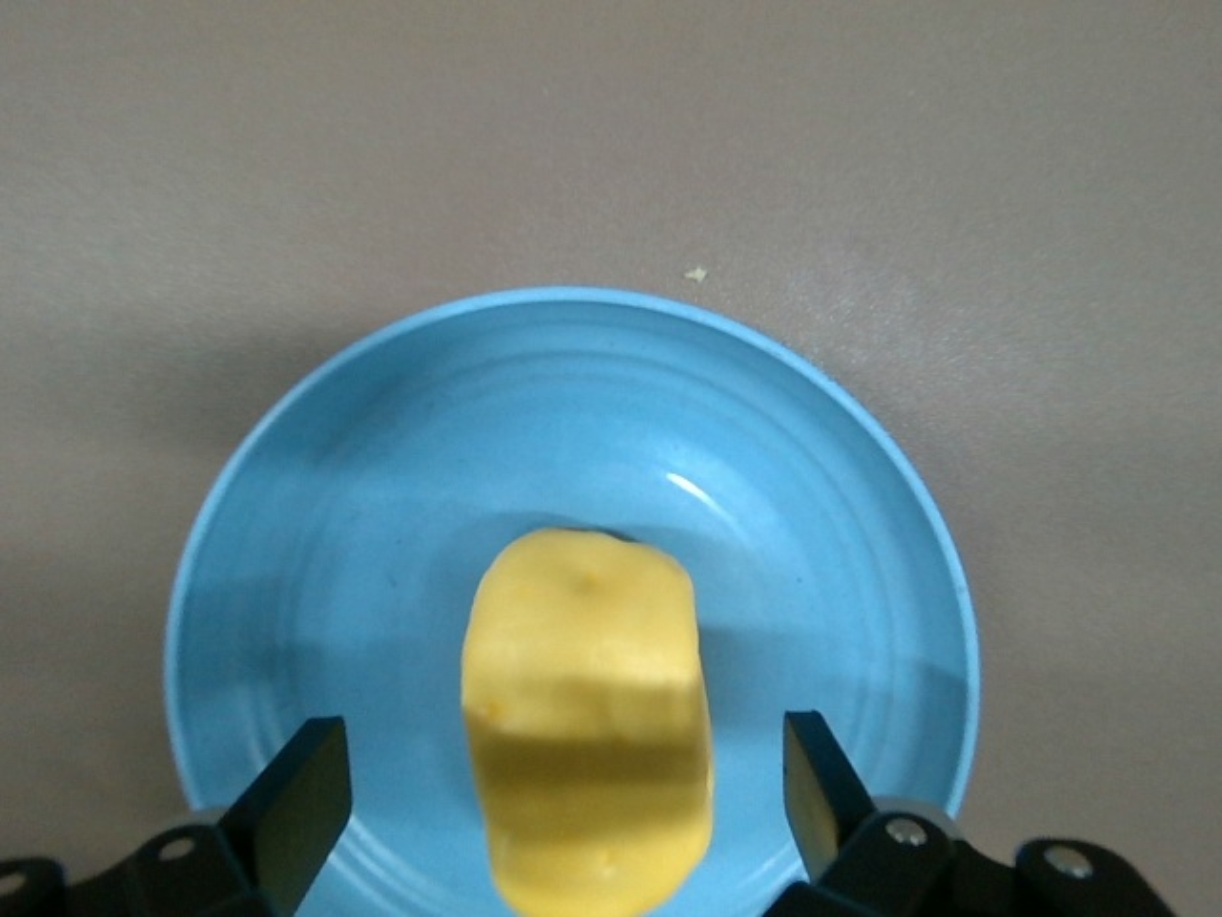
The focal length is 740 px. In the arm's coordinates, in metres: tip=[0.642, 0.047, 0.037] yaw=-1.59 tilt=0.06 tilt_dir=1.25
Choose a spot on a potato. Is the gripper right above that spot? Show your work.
Potato: at (583, 717)
Going straight down, the gripper lands at: (566, 730)
Offset right in the image ≈ 0.005 m
Offset up in the image ≈ 0.007 m
Image right, in the arm's axes = (cos(yaw), sin(yaw)) = (cos(-1.59), sin(-1.59)) = (-0.019, -1.000)
Image up, in the arm's axes = (-sin(yaw), cos(yaw)) = (1.000, -0.019)
Move = offset right × image right + offset up × image up = 0.005 × (-0.019, -1.000) + 0.007 × (1.000, -0.019) = (0.007, -0.005) m
Target = tip + move = (0.642, 0.047) + (0.007, -0.005) = (0.649, 0.042) m
Distance to move = √(0.007² + (-0.005)²) = 0.009 m
Lined up (within 0.02 m)? 0.009 < 0.02, so yes
